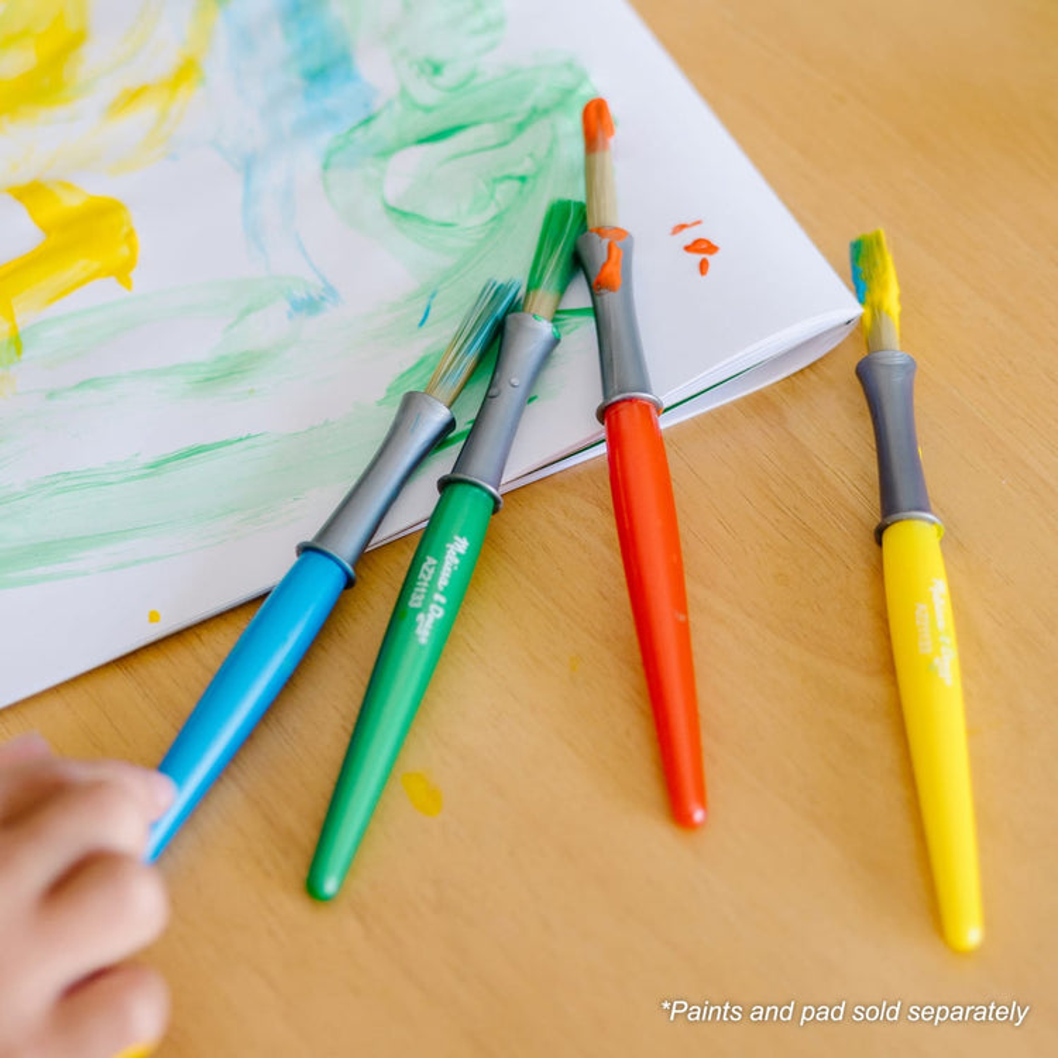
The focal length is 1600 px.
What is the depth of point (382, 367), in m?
0.44
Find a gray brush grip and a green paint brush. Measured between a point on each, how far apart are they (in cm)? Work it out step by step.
Gray brush grip: at (504, 402), depth: about 40.5 cm
Green paint brush: at (443, 560), depth: about 37.9 cm
Difference across the image: about 4.2 cm
Depth difference = 40.5 - 37.9 = 2.6 cm
Straight-line distance = sqrt(difference across the image^2 + depth difference^2) = sqrt(4.2^2 + 2.6^2) = 4.9 cm
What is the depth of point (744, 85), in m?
0.51
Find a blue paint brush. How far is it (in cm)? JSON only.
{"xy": [316, 577], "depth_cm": 37.7}
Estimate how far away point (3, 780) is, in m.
0.34
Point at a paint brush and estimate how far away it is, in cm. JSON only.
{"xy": [639, 483], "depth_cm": 38.7}
